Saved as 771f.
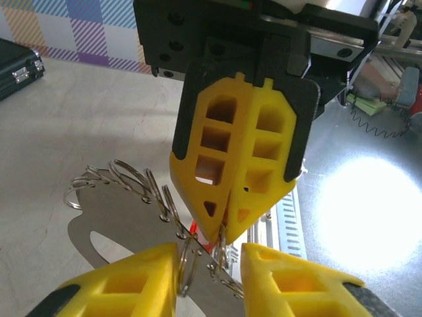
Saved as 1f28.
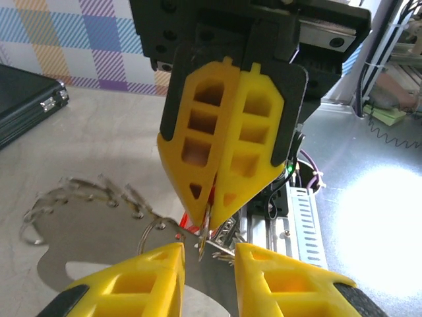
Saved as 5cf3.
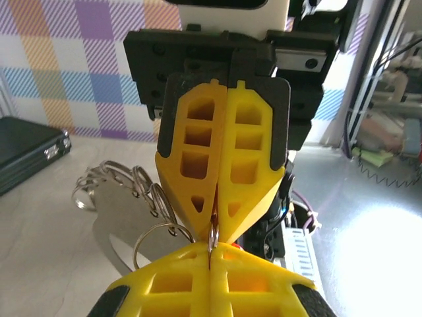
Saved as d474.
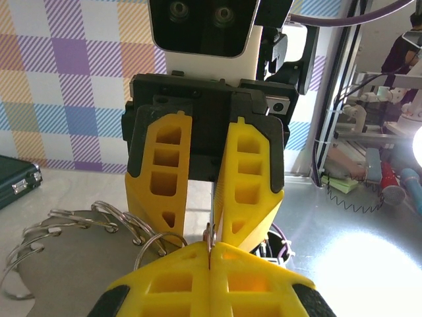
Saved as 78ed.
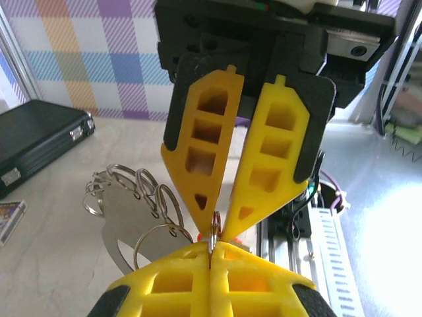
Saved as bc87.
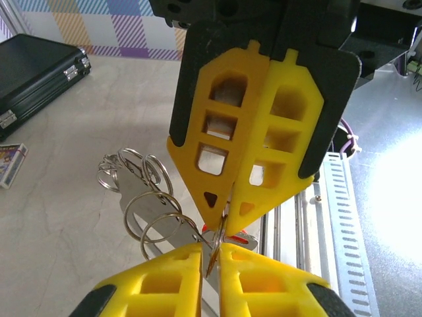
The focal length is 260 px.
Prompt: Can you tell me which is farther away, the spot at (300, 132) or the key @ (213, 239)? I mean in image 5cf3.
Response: The spot at (300, 132).

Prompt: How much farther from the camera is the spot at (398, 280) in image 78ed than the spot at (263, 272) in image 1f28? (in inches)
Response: 12 in.

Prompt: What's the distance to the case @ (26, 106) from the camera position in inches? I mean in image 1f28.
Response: ~21 in.

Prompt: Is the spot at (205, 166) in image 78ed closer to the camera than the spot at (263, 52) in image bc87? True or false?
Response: False.

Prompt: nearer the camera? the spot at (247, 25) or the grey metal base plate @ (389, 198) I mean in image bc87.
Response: The spot at (247, 25).

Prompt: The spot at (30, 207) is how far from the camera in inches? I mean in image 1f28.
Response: ~17 in.

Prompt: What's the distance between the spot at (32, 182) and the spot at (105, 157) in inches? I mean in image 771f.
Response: ~5 in.

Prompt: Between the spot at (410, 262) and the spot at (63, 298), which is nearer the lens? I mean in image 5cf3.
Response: The spot at (63, 298).

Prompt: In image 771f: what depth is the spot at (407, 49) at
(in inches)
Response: ~38 in.

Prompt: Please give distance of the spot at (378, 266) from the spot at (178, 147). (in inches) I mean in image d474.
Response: ~22 in.

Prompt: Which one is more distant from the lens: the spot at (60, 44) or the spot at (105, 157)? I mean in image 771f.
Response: The spot at (60, 44).

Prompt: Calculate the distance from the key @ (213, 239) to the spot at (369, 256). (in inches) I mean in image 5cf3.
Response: ~19 in.

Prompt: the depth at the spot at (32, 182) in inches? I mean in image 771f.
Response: ~16 in.

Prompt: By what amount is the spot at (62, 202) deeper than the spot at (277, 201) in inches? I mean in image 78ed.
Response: ~16 in.

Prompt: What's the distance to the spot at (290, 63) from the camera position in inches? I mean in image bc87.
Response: ~3 in.

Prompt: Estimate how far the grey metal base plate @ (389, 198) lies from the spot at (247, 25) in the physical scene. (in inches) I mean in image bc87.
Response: ~17 in.

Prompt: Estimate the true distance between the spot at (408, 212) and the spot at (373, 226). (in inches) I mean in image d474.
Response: ~5 in.

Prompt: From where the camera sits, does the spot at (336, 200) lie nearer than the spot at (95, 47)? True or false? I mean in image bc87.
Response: True.

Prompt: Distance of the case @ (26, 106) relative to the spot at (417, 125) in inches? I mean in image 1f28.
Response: ~36 in.

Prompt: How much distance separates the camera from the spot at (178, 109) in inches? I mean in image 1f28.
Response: ~4 in.

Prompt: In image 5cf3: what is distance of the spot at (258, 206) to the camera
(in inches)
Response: ~4 in.

